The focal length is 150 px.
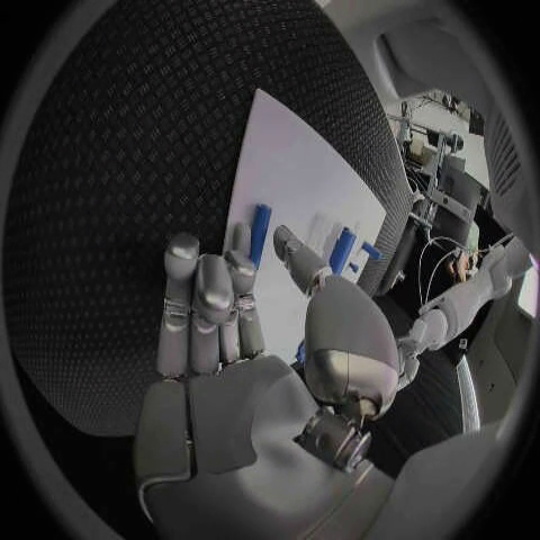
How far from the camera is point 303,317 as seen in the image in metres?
0.282

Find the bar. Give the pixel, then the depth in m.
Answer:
[260,231], 0.124 m

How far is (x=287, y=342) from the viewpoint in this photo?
296mm

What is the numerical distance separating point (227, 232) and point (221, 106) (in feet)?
0.271

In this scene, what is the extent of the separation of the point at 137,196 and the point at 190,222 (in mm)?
46

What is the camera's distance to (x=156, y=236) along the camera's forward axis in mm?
100

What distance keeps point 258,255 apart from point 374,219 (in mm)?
294

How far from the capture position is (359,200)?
0.710ft

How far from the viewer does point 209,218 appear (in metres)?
0.118

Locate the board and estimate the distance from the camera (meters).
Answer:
(296, 169), 0.136 meters

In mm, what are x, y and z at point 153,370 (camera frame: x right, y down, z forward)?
(-156, 113, 152)

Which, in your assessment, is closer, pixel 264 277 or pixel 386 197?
pixel 264 277

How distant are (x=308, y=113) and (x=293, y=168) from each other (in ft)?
0.162

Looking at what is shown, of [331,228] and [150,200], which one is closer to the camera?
[150,200]

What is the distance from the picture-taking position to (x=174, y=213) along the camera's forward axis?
10.1 centimetres

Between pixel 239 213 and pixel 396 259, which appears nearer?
pixel 239 213

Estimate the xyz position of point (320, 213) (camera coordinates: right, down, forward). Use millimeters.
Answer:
(66, -55, 179)

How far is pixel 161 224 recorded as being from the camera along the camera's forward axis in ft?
0.324

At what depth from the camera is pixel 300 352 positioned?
344 mm
